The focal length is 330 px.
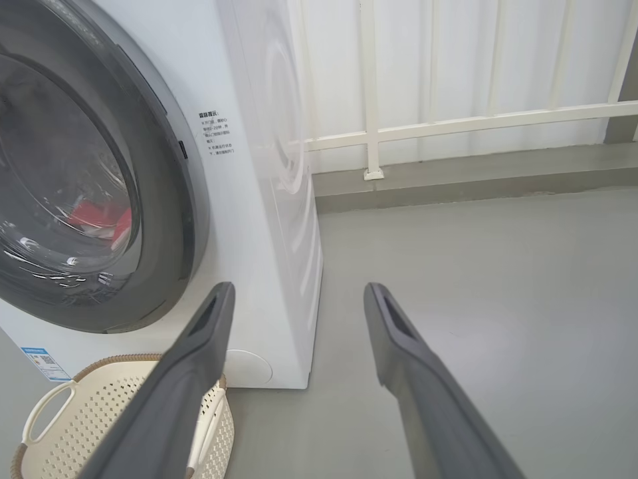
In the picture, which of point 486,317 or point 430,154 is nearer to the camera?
point 486,317

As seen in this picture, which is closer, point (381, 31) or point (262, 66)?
point (262, 66)

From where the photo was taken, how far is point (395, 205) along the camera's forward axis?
1203 millimetres

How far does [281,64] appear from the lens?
53.5 cm

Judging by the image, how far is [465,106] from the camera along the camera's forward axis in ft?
3.935

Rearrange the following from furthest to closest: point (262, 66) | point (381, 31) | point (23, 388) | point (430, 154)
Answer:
1. point (430, 154)
2. point (381, 31)
3. point (23, 388)
4. point (262, 66)

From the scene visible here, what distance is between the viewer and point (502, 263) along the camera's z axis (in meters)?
0.852

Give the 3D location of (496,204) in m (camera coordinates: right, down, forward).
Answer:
(0.577, -0.113, 1.102)

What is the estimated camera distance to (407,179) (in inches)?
48.40

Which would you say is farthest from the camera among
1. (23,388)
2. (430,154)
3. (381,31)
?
(430,154)

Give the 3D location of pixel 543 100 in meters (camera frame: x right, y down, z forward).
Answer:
(0.776, -0.483, 1.164)

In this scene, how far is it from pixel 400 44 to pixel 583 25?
1.830 ft

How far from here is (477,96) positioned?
1.178 m

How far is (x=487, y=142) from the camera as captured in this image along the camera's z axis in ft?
4.292

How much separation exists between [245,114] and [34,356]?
0.710 meters

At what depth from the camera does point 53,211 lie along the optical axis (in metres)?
0.526

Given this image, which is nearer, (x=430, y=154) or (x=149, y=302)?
(x=149, y=302)

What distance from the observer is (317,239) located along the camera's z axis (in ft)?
2.725

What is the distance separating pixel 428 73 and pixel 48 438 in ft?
4.543

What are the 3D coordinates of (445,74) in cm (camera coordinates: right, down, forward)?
(43.7, -57.2, 114.9)

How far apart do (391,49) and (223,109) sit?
0.990 meters

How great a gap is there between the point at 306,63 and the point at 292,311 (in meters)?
0.960

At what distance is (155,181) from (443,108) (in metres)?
1.147
